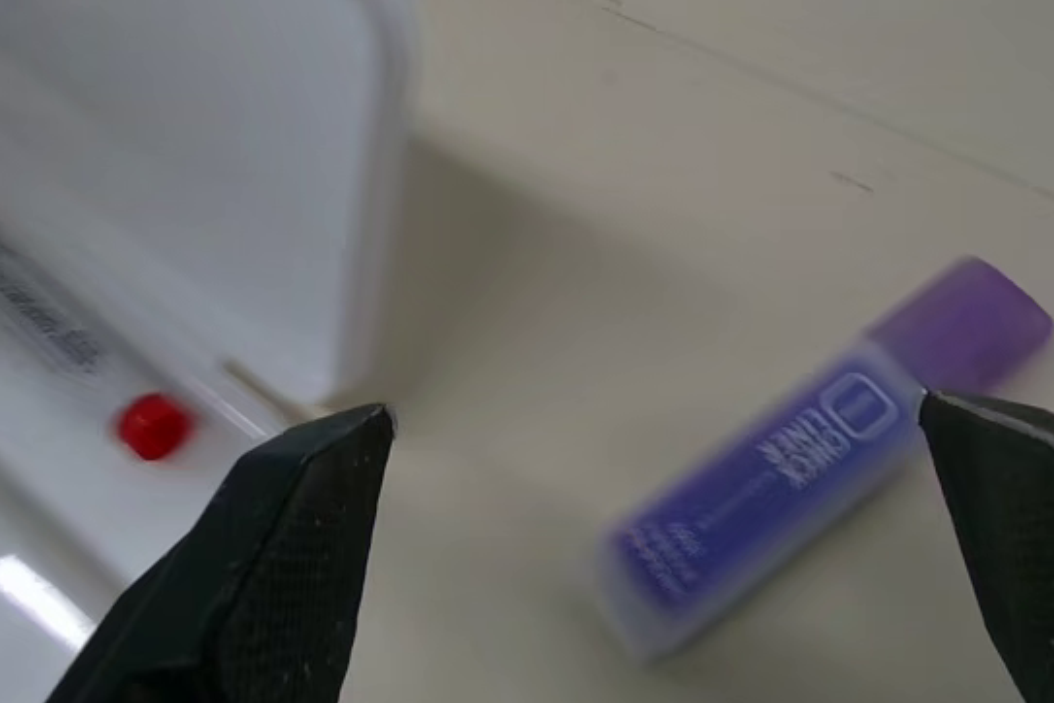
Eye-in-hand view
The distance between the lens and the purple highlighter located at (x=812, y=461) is 15.4 cm.
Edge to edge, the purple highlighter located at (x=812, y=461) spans 2.5 cm.
